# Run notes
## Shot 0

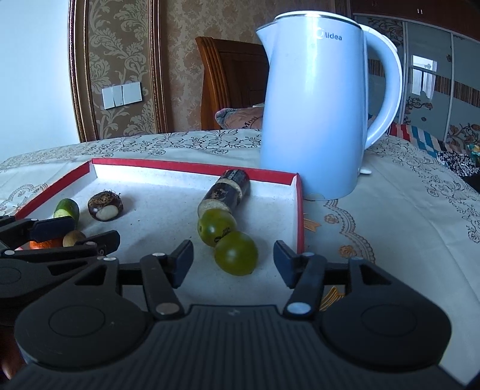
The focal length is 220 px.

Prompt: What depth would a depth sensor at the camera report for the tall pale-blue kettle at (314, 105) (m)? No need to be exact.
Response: 0.23 m

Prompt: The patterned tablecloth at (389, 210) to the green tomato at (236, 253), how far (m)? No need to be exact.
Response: 0.21 m

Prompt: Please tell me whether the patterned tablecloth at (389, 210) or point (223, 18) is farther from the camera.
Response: Point (223, 18)

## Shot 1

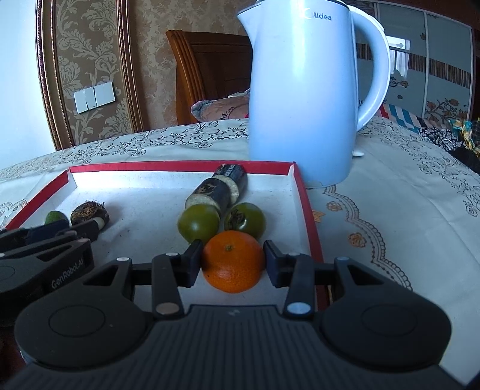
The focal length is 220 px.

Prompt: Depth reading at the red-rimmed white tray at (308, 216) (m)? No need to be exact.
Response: 0.17 m

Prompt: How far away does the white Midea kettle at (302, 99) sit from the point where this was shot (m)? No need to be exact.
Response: 0.22 m

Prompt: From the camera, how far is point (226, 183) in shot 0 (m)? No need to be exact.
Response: 0.23 m

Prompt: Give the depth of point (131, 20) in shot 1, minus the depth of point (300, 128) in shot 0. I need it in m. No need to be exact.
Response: 0.46 m

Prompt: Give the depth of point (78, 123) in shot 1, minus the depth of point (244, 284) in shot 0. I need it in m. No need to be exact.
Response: 0.54 m

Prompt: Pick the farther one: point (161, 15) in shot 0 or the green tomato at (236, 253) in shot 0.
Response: Point (161, 15) in shot 0

